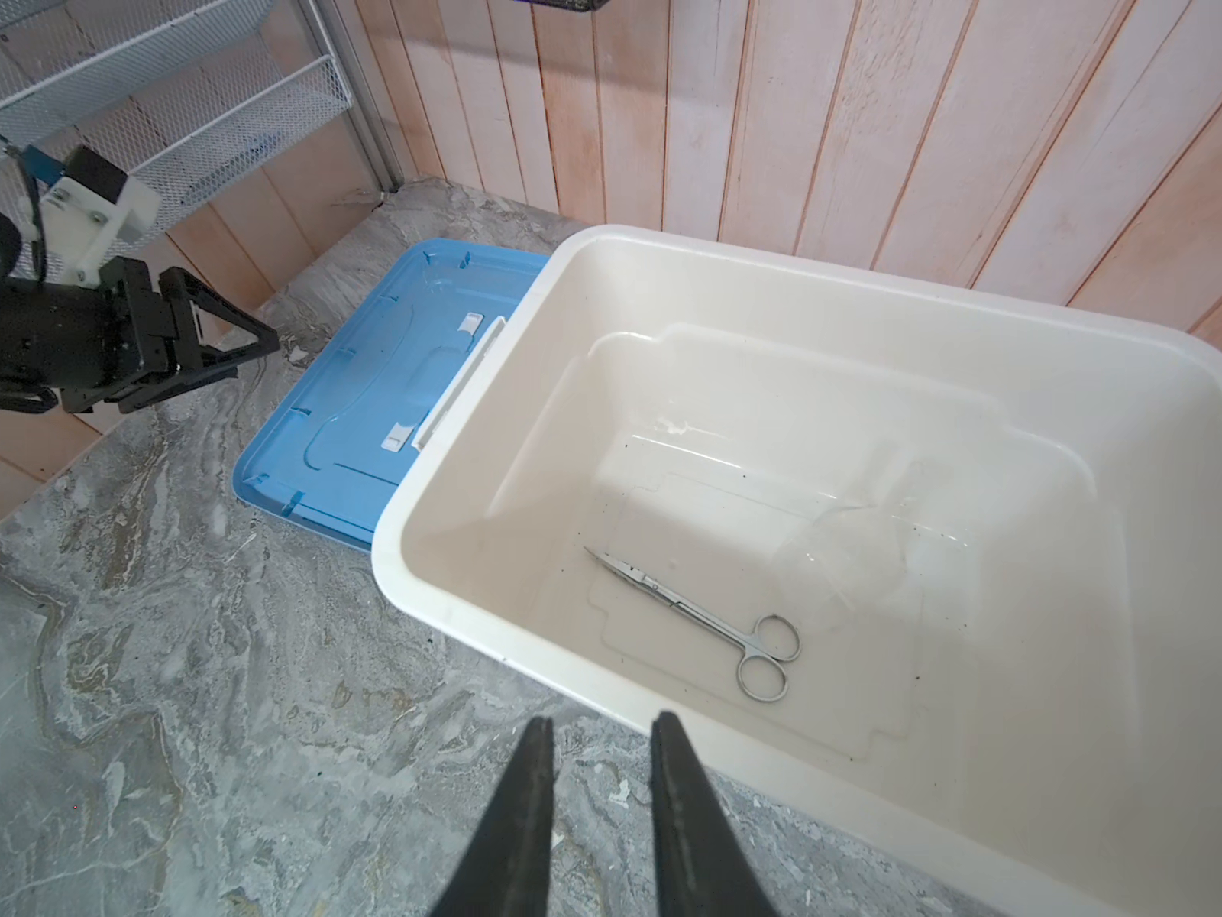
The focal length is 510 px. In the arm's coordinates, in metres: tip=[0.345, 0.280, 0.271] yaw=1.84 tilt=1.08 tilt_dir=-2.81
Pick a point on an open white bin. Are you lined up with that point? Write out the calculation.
Open white bin: at (459, 444)
Spot straight below the gripper: (645, 805)
Offset right in the picture: about -0.076 m
Offset up in the picture: about 0.131 m
Picture right, in the arm's axes = (cos(yaw), sin(yaw)) = (cos(1.84), sin(1.84)) = (-0.266, 0.964)
Picture up, in the arm's axes = (-sin(yaw), cos(yaw)) = (-0.964, -0.266)
Move = offset right * picture right + offset up * picture up = -0.076 * (-0.266, 0.964) + 0.131 * (-0.964, -0.266) = (-0.106, -0.108) m
New position = tip + move = (0.345, 0.280) + (-0.106, -0.108) = (0.239, 0.172) m
Length of the move = sqrt((-0.106)^2 + (-0.108)^2) = 0.151 m
Lined up (within 0.02 m)? 0.151 >= 0.02, so no
